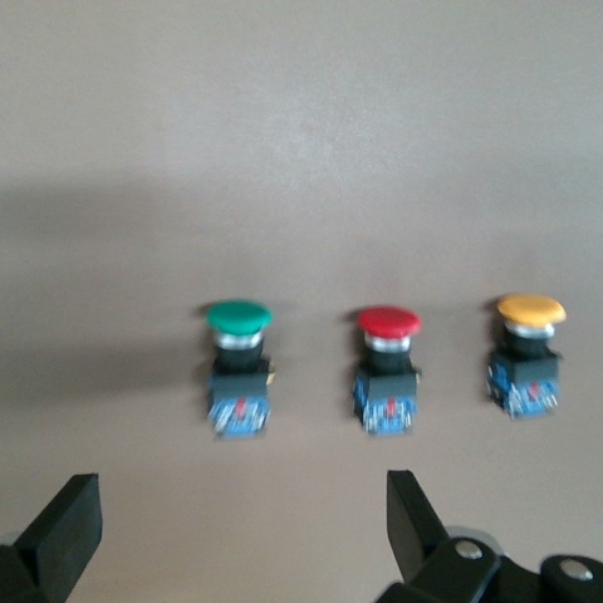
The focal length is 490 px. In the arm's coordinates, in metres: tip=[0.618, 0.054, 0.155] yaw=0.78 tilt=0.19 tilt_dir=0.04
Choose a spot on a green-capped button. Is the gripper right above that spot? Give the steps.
Green-capped button: pixel (238, 317)
Spot straight below the gripper: (224, 357)
Gap right in the image ≈ 0.008 m
Gap up in the image ≈ 0.023 m
Image right, in the arm's axes = (cos(yaw), sin(yaw)) = (cos(0.78), sin(0.78)) = (0.711, 0.703)
Image up, in the arm's axes = (-sin(yaw), cos(yaw)) = (-0.703, 0.711)
Move = gap right · image right + gap up · image up = 0.008 · (0.711, 0.703) + 0.023 · (-0.703, 0.711) = (-0.010, 0.022) m
New position = tip + move = (0.618, 0.054) + (-0.010, 0.022) = (0.608, 0.076) m
Length of the move = √((-0.010)² + 0.022²) = 0.024 m
Lined up (within 0.02 m)? 0.024 ≥ 0.02, so no
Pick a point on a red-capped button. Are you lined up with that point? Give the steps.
Red-capped button: pixel (382, 320)
Spot straight below the gripper: (224, 357)
Gap right in the image ≈ 0.097 m
Gap up in the image ≈ 0.014 m
Image right, in the arm's axes = (cos(yaw), sin(yaw)) = (cos(0.78), sin(0.78)) = (0.711, 0.703)
Image up, in the arm's axes = (-sin(yaw), cos(yaw)) = (-0.703, 0.711)
Move = gap right · image right + gap up · image up = 0.097 · (0.711, 0.703) + 0.014 · (-0.703, 0.711) = (0.059, 0.078) m
New position = tip + move = (0.618, 0.054) + (0.059, 0.078) = (0.677, 0.132) m
Length of the move = √(0.059² + 0.078²) = 0.098 m
Lined up (within 0.02 m)? 0.098 ≥ 0.02, so no
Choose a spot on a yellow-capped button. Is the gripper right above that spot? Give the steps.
Yellow-capped button: pixel (528, 310)
Spot straight below the gripper: (224, 357)
Gap right in the image ≈ 0.194 m
Gap up in the image ≈ 0.017 m
Image right, in the arm's axes = (cos(yaw), sin(yaw)) = (cos(0.78), sin(0.78)) = (0.711, 0.703)
Image up, in the arm's axes = (-sin(yaw), cos(yaw)) = (-0.703, 0.711)
Move = gap right · image right + gap up · image up = 0.194 · (0.711, 0.703) + 0.017 · (-0.703, 0.711) = (0.126, 0.148) m
New position = tip + move = (0.618, 0.054) + (0.126, 0.148) = (0.744, 0.202) m
Length of the move = √(0.126² + 0.148²) = 0.194 m
Lined up (within 0.02 m)? 0.194 ≥ 0.02, so no
